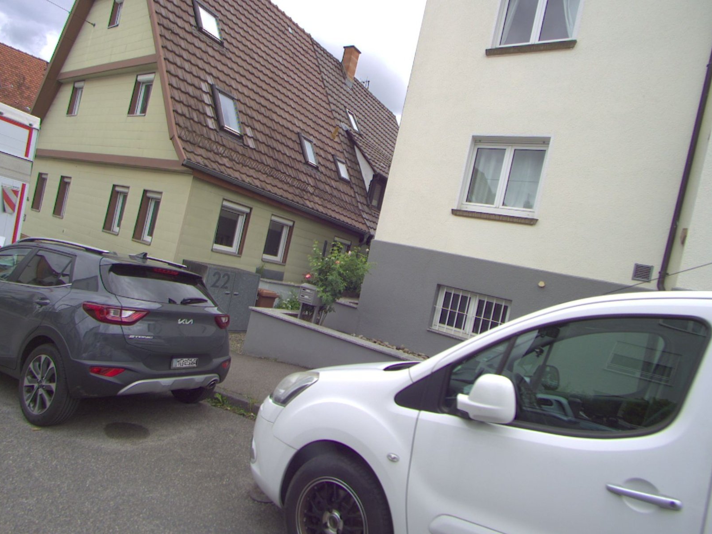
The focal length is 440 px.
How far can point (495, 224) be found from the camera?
24.9 feet

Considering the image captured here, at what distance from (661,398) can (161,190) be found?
976cm

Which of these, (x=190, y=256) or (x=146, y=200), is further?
(x=146, y=200)

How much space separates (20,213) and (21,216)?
0.21 feet

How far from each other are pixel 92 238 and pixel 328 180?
6.70 meters

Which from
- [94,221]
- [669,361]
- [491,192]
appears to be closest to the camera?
[669,361]

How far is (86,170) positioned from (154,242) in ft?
14.5

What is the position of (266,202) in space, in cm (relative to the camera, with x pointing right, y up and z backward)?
(-216, 149, -1062)

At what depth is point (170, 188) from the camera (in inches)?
380

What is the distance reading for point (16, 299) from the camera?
405 centimetres

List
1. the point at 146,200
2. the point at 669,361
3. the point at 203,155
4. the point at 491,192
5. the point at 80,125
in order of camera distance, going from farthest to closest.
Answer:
the point at 80,125 → the point at 146,200 → the point at 203,155 → the point at 491,192 → the point at 669,361

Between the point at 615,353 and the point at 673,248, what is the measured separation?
5440 mm

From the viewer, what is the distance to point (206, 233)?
31.6 feet

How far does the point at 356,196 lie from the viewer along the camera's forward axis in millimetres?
15009

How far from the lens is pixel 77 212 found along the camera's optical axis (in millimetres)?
12196

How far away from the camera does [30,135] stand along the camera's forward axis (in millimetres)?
7836

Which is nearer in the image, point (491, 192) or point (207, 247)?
point (491, 192)

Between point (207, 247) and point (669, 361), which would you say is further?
point (207, 247)

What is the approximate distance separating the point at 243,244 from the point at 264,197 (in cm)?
119

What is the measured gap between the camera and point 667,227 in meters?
6.25

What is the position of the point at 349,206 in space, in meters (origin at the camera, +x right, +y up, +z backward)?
(-0.19, 1.83, -13.86)

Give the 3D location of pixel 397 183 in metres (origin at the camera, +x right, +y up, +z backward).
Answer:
(0.82, 1.60, -8.81)

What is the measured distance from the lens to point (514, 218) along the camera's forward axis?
7.61m
